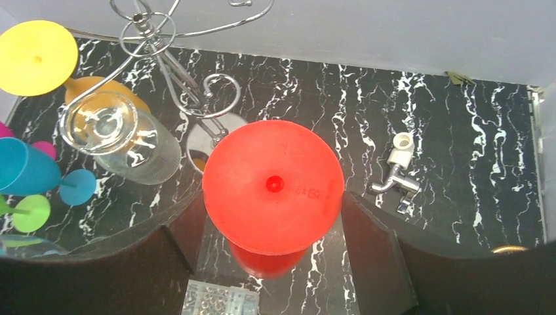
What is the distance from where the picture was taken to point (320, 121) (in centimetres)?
59.1

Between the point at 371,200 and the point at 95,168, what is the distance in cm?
56.0

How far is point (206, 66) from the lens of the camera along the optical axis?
0.646 metres

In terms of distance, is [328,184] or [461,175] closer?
[328,184]

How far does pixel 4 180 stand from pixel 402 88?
29.29 inches

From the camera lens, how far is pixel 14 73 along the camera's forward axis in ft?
0.815

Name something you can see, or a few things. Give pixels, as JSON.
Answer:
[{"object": "rack", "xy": [164, 39]}]

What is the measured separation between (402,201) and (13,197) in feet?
2.536

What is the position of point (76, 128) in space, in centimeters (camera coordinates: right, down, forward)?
(-16.5, -2.6, 22.9)

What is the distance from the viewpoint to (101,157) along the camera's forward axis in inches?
9.38

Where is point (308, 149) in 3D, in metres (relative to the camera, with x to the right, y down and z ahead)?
(0.017, -0.006, 0.160)

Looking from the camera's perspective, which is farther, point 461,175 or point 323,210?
point 461,175

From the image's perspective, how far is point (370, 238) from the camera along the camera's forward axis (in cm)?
10.2

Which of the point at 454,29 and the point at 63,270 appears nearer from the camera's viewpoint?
the point at 63,270

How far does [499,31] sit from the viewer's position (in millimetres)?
493

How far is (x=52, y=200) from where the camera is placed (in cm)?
56.7

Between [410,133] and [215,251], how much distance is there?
1.456ft

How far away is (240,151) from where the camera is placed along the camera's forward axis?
157 mm
